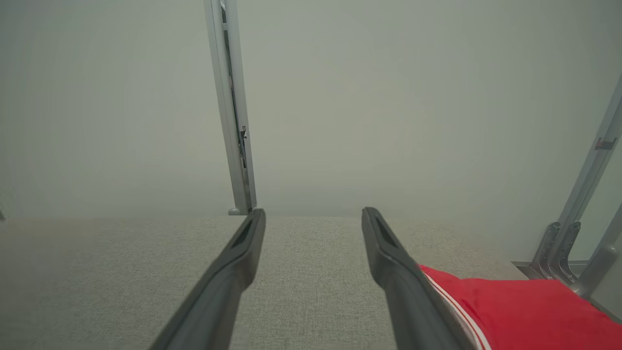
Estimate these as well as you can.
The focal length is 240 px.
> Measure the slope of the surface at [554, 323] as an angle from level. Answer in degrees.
6
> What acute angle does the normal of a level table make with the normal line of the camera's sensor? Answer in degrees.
74
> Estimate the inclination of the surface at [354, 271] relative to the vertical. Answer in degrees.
90
